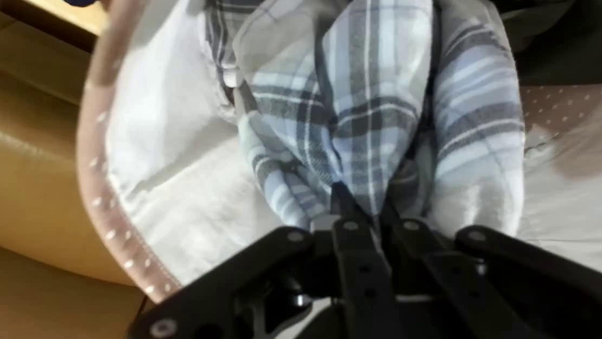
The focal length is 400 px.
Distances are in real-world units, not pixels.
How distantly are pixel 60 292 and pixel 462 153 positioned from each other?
4.079ft

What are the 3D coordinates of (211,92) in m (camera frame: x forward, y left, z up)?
(0.348, 0.078, 0.068)

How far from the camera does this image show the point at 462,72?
0.157 m

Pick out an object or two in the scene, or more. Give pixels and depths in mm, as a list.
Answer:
- plaid pajama pants (373, 100): 151 mm

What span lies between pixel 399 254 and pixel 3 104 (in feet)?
3.191

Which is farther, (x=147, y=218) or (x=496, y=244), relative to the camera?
(x=147, y=218)

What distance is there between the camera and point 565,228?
13.14 inches

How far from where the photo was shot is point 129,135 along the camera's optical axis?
0.217m

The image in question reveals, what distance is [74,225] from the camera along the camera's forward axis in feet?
3.210

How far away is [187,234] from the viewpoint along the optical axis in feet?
0.935

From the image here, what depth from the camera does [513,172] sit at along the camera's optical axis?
143 mm

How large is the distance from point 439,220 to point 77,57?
1.117 meters

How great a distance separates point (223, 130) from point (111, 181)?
16.1cm

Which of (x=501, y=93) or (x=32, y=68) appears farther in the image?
(x=32, y=68)

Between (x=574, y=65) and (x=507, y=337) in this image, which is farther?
(x=574, y=65)

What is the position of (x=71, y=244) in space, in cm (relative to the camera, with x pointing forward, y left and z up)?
(103.4, 60.8, -19.8)

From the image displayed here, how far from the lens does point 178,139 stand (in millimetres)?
285

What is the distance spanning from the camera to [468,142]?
0.150 metres
